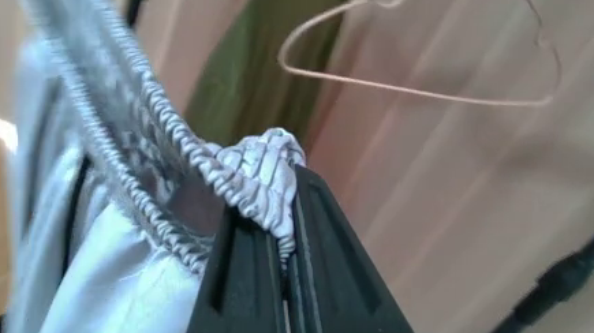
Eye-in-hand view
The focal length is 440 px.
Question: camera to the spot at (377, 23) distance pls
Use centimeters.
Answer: 71.4 cm

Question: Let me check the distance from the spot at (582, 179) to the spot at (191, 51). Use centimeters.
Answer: 68.2 cm

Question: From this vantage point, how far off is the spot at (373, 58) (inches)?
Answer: 28.9 in

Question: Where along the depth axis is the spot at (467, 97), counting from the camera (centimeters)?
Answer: 70.2 cm

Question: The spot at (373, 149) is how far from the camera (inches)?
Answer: 31.0 in

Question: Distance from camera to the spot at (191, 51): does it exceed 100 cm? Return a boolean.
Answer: False

